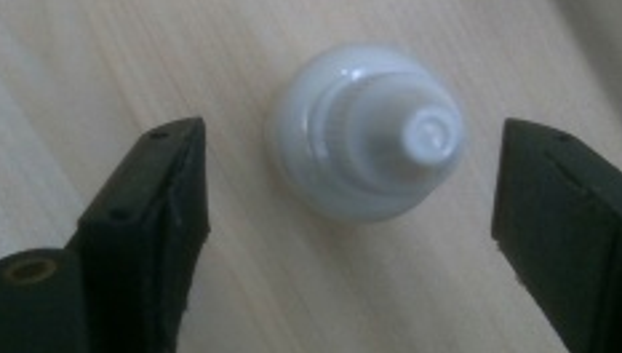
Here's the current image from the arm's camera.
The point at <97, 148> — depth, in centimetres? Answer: 13.8 centimetres
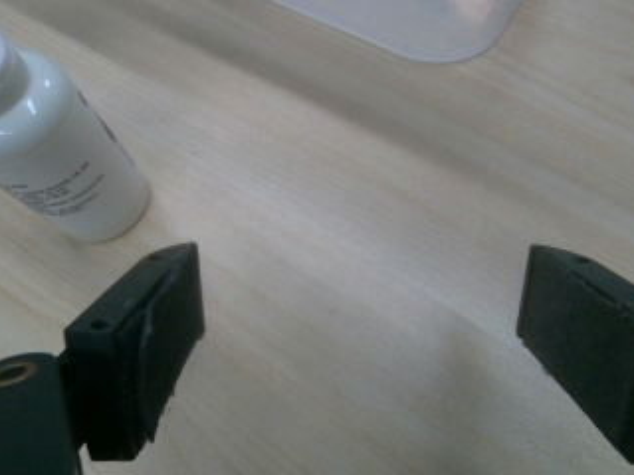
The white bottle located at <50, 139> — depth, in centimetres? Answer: 9.7 centimetres
